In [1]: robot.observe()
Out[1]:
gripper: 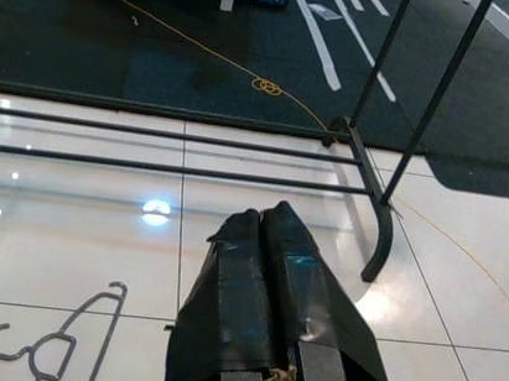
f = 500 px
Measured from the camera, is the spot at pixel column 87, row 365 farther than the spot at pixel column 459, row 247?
No

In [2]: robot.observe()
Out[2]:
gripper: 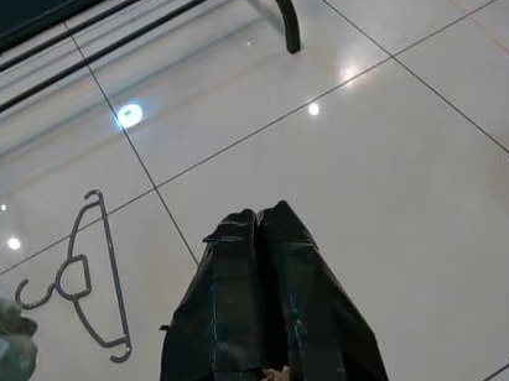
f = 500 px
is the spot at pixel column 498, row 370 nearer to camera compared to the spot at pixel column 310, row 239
No

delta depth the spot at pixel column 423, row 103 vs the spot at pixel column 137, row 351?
Depth difference is 18.6 cm.

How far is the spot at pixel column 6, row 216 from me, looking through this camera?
Roughly 93.6 cm.

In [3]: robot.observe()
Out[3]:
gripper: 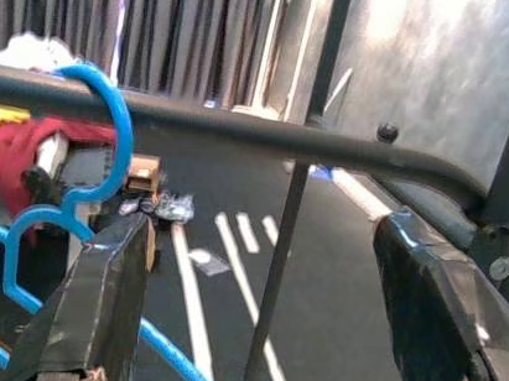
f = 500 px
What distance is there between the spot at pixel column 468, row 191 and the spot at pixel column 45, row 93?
Around 21.3 cm, point to point.

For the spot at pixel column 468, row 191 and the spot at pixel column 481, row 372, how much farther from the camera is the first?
By about 20.3 cm.

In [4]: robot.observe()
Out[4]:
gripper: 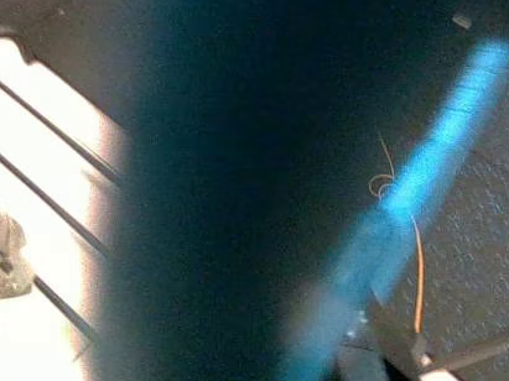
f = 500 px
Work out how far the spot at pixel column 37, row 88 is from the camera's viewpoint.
103.7 cm from the camera.

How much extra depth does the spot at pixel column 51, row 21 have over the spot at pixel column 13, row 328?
About 28.5 cm.

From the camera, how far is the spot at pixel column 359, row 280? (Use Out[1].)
Close to 107.9 cm.

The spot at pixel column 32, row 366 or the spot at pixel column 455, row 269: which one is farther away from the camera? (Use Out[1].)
The spot at pixel column 455, row 269 is further away.

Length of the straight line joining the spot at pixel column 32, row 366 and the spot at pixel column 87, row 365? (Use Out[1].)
~8.4 cm

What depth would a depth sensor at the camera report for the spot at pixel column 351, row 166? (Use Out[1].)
Close to 136.8 cm.

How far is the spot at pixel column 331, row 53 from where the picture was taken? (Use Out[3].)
Roughly 52.6 cm.

